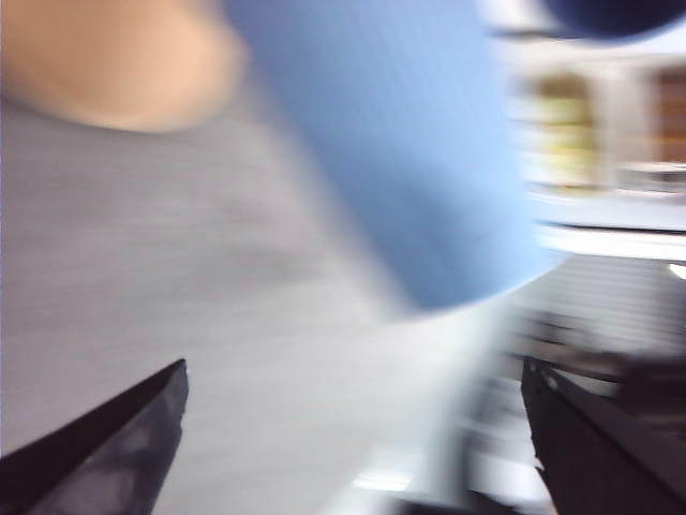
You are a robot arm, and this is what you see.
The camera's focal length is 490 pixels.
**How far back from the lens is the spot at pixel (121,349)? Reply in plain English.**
From the viewpoint of this photo, the spot at pixel (121,349) is 9 in away.

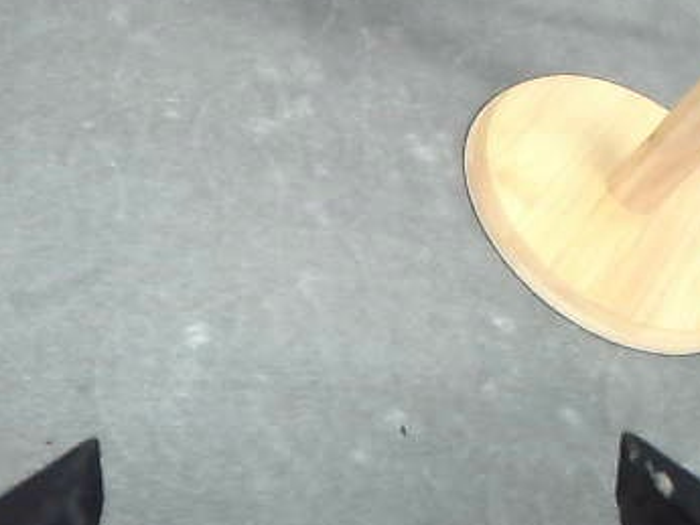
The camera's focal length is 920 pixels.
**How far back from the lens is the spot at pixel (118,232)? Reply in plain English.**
From the viewpoint of this photo, the spot at pixel (118,232) is 13 in away.

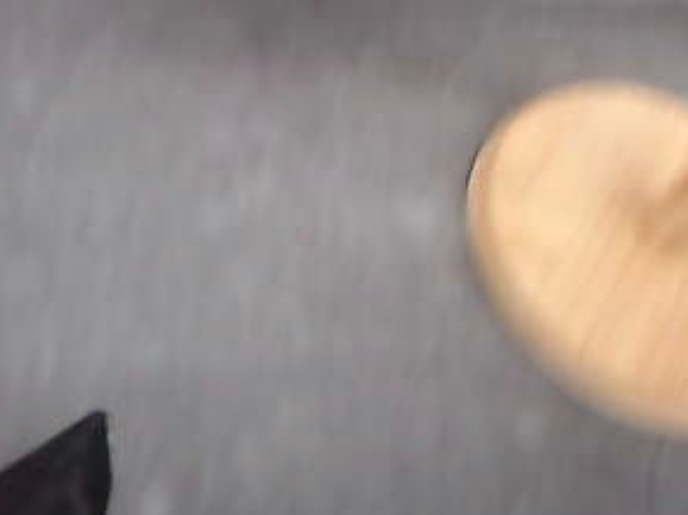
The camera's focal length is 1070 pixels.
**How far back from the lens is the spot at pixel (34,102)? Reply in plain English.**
From the viewpoint of this photo, the spot at pixel (34,102) is 15 in away.

